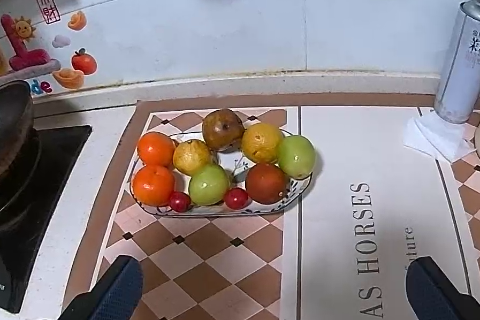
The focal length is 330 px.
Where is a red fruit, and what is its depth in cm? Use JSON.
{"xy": [267, 183], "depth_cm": 41.6}
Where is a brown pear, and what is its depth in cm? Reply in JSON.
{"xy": [225, 130], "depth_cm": 45.8}
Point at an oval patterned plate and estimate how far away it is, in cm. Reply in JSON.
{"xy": [299, 191], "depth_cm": 44.0}
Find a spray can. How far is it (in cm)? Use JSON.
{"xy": [471, 58], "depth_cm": 42.9}
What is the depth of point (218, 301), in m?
0.37
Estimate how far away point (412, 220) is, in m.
0.42
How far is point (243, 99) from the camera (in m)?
0.61
